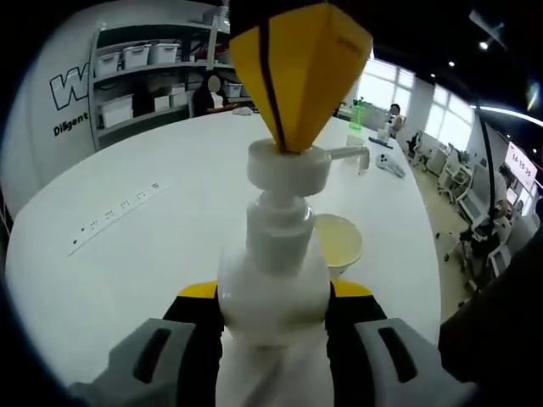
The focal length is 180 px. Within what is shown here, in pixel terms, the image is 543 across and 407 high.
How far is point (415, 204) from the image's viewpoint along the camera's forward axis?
432mm

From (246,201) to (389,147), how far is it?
3.555 ft

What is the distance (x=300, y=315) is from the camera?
0.079 m

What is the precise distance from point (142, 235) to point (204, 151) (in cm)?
37.3

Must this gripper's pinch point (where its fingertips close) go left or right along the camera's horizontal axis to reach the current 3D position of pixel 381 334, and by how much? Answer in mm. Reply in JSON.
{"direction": "right", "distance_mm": 47}

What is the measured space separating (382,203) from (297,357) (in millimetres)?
408

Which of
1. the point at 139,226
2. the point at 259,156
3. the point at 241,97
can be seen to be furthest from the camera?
the point at 241,97

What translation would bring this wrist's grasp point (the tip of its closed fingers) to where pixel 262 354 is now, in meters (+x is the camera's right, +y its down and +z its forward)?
(-0.012, 0.109, 0.018)

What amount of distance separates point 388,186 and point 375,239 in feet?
0.959

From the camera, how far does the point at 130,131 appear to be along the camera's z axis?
1.624 metres

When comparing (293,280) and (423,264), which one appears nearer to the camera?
(293,280)

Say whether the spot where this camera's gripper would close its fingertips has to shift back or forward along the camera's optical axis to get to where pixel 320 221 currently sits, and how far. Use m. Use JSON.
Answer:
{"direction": "forward", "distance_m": 0.074}

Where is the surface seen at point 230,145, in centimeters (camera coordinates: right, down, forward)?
(-16.2, -21.0, 59.8)

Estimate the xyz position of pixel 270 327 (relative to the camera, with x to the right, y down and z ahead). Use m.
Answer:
(-0.003, 0.065, 0.079)

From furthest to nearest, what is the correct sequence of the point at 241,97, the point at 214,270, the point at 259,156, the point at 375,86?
the point at 375,86 → the point at 241,97 → the point at 214,270 → the point at 259,156

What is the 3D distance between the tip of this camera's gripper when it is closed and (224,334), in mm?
114

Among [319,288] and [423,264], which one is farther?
[423,264]

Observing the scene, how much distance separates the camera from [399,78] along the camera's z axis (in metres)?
3.439

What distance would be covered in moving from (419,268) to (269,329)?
1.082 feet

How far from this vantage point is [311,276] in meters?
0.087

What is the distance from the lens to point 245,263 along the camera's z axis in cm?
8.4

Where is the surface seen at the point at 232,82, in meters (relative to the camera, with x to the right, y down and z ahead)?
(-0.764, -2.114, 2.526)

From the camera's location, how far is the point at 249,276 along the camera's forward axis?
0.081 m

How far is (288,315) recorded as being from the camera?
78 millimetres

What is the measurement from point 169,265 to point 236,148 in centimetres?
45.4

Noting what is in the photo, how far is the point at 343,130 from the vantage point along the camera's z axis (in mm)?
1142

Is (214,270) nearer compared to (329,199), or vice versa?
(214,270)
